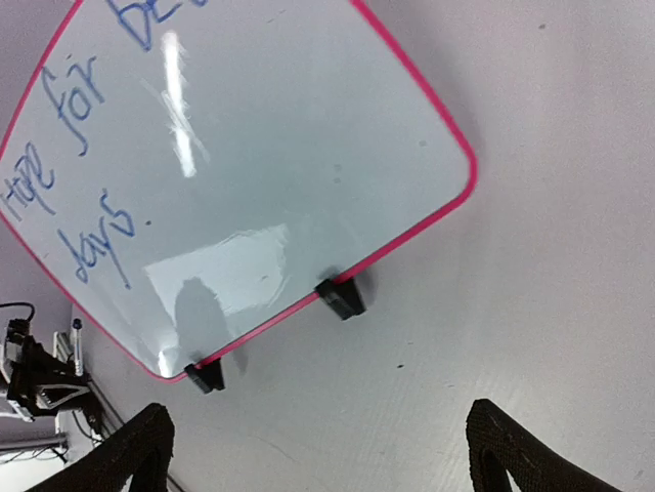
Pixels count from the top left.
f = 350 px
The spot at (439, 33): how much farther than the spot at (107, 106)? Answer: The depth of the spot at (439, 33) exceeds that of the spot at (107, 106) by 5 cm.
Estimate the camera's range to the board at (307, 133). Answer: The distance from the camera to the board at (307, 133) comes out to 20 cm.
The spot at (412, 125) is how far from the board at (307, 133)? Answer: Measured in 3D, the distance from the board at (307, 133) to the spot at (412, 125) is 6 cm.
Camera-to-spot at (194, 34) range? Answer: The spot at (194, 34) is at a depth of 18 cm.
From where this photo was taken, how far away is the spot at (536, 64)? Answer: Looking through the camera, the spot at (536, 64) is about 20 cm away.
